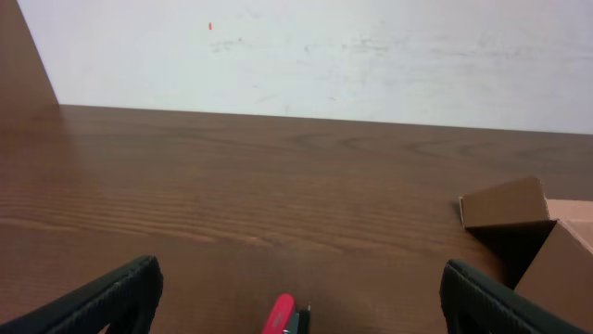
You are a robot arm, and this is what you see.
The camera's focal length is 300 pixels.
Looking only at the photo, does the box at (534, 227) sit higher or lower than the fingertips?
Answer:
higher
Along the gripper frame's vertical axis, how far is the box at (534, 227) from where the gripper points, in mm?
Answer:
down: 94 millimeters
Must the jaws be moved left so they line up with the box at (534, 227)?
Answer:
nope
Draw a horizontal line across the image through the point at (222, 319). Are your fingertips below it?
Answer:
nope
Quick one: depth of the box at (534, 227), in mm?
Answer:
268 millimeters
